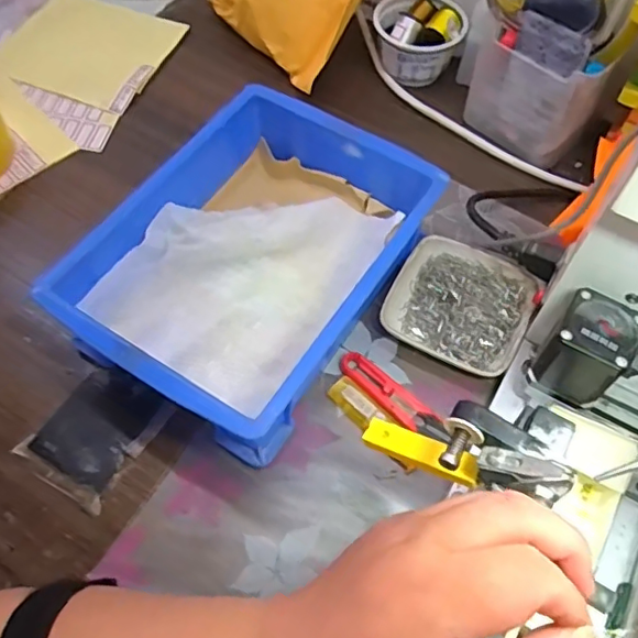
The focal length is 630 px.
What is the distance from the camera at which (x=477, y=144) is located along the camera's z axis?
0.555m

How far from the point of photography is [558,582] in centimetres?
20.7

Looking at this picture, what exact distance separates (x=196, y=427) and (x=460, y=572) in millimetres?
256

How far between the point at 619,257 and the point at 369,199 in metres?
0.206

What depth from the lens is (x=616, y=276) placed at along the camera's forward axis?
0.357 meters

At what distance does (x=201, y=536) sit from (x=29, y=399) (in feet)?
0.537

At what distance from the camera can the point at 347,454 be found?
421 mm

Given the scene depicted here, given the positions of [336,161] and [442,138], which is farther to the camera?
[442,138]

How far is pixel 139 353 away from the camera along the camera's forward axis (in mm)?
370

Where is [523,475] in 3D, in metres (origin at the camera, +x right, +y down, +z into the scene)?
(0.091, 0.070, 0.281)

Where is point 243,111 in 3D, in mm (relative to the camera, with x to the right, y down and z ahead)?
(-58, -161, 486)

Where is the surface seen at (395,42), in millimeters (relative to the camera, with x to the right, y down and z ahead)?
(69, -251, 570)

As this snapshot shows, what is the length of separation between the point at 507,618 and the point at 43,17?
25.88 inches

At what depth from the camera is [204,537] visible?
388 millimetres

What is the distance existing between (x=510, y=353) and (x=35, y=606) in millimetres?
320

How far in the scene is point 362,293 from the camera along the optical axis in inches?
15.91

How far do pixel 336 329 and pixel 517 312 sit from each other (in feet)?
0.481

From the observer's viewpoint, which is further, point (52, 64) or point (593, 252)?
point (52, 64)

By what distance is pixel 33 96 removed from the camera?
1.954 feet

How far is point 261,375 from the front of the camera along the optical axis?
1.446ft

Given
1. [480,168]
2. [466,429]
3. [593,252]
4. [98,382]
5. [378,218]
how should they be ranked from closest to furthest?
[466,429]
[593,252]
[98,382]
[378,218]
[480,168]

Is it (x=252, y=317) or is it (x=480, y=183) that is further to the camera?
(x=480, y=183)

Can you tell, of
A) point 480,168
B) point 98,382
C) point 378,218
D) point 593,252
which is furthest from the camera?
point 480,168
